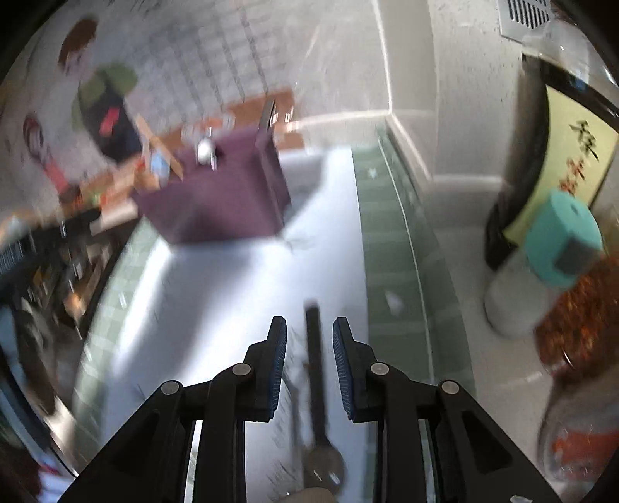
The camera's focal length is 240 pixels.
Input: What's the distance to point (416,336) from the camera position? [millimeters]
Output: 168
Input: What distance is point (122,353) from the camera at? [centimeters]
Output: 21.5
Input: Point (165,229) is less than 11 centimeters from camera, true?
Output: No.
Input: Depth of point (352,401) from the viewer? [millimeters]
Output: 67
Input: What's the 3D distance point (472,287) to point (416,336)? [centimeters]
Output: 7.4
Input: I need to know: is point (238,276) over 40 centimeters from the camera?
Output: No.
